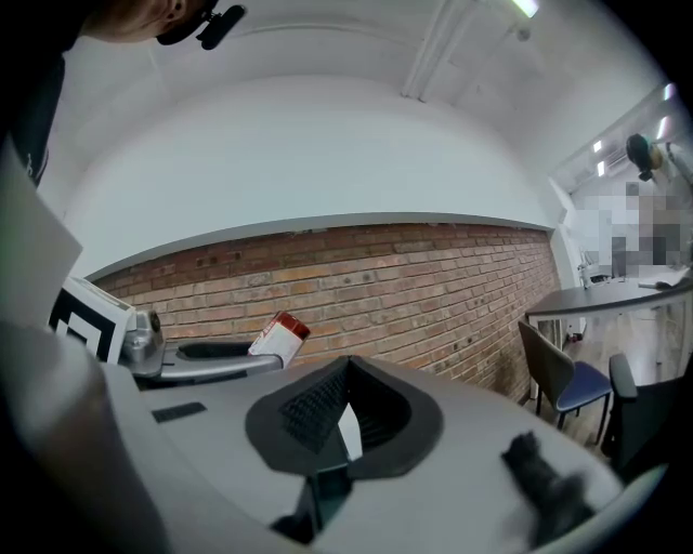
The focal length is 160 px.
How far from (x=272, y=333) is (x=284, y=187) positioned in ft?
2.043

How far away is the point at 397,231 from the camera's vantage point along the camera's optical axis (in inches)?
30.80

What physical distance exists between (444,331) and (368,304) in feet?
1.368

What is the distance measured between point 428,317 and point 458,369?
0.350 metres

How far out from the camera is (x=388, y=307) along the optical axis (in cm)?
69.0

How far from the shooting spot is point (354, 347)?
2.061ft

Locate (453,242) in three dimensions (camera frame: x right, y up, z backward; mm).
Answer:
(603, 193, -843)

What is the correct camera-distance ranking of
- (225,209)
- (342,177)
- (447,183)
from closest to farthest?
(225,209) < (342,177) < (447,183)

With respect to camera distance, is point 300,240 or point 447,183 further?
point 447,183

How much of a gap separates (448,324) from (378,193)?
2.320 ft

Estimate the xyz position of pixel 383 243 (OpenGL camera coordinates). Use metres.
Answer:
(0.165, 0.152, -0.752)

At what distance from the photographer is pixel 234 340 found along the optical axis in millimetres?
551

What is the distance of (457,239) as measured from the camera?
2.807 ft

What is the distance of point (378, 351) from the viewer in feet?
2.105

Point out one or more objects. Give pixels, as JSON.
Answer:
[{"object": "bottle", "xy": [278, 335]}]

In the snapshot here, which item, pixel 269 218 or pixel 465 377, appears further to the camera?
pixel 465 377

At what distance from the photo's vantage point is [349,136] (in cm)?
71.5

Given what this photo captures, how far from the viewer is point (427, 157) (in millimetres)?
788
